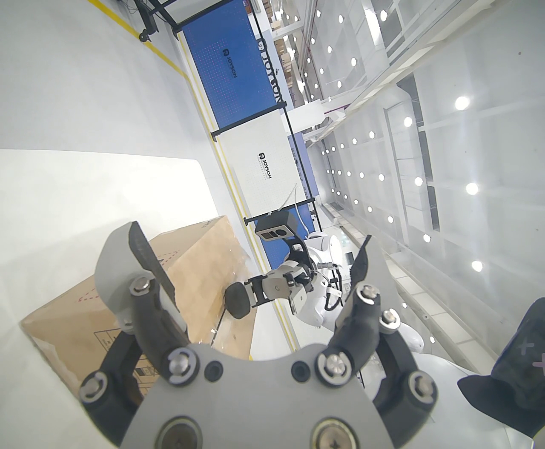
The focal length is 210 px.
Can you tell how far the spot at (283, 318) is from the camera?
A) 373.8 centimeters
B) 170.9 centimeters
A
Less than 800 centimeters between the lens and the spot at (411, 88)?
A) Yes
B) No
A
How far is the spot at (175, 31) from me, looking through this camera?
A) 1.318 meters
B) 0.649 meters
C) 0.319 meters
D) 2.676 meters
D
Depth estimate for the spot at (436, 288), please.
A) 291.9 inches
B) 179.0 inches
B
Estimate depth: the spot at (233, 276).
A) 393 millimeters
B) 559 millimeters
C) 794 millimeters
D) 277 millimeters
A
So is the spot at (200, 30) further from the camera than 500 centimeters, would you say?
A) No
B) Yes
A
